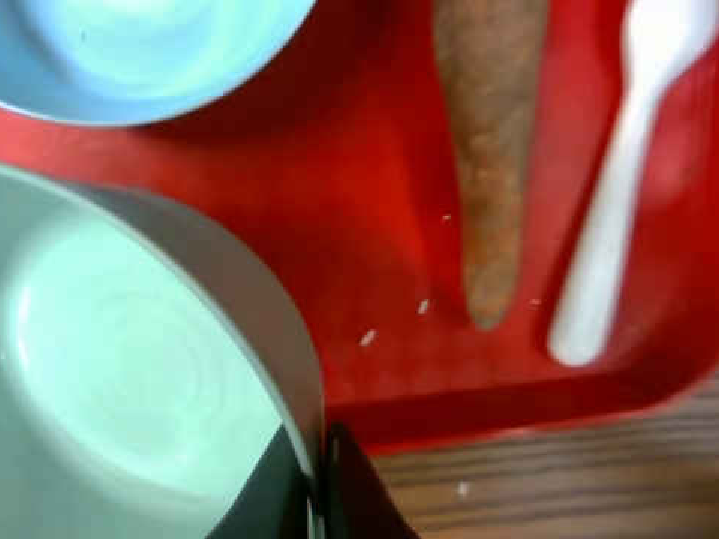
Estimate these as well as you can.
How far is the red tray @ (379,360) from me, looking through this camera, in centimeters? Relative to the camera, the red tray @ (379,360) sits at a depth of 19 centimeters.
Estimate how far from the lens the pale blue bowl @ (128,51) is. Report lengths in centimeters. From where the picture was taken, the pale blue bowl @ (128,51) is about 15 centimeters away.
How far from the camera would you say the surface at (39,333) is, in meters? From where the picture was taken, the surface at (39,333) is about 0.13 meters away.
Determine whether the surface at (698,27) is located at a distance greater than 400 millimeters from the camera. nope
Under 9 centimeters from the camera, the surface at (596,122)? nope
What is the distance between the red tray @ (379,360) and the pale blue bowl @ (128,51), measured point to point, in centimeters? The real-world distance between the red tray @ (379,360) and the pale blue bowl @ (128,51) is approximately 14 centimeters.
